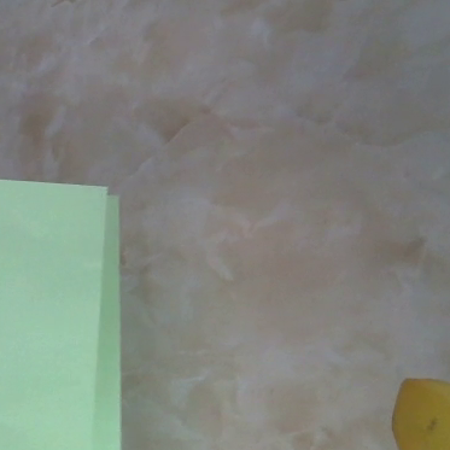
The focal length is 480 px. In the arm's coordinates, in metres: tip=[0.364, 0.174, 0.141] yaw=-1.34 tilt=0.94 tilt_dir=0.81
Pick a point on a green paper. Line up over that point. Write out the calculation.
Green paper: at (6, 310)
Going straight down, the gripper lands at: (351, 384)
Error right in the image ≈ -0.102 m
Error up in the image ≈ 0.029 m
Image right, in the arm's axes = (cos(yaw), sin(yaw)) = (cos(-1.34), sin(-1.34)) = (0.229, -0.973)
Image up, in the arm's axes = (-sin(yaw), cos(yaw)) = (0.973, 0.229)
Move = error right * image right + error up * image up = -0.102 * (0.229, -0.973) + 0.029 * (0.973, 0.229) = (0.005, 0.106) m
New position = tip + move = (0.364, 0.174) + (0.005, 0.106) = (0.369, 0.280) m
Length of the move = sqrt(0.005^2 + 0.106^2) = 0.106 m
Lined up before moving (within 0.02 m)? 0.106 >= 0.02, so no
